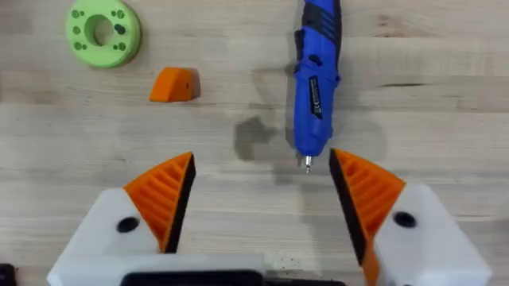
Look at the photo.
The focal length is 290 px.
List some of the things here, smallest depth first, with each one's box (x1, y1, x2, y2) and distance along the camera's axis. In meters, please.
1. orange plastic piece: [150, 68, 195, 102], 0.311 m
2. blue electric screwdriver: [294, 0, 342, 172], 0.330 m
3. black plastic part: [294, 29, 305, 61], 0.341 m
4. green plastic ring: [66, 0, 141, 68], 0.356 m

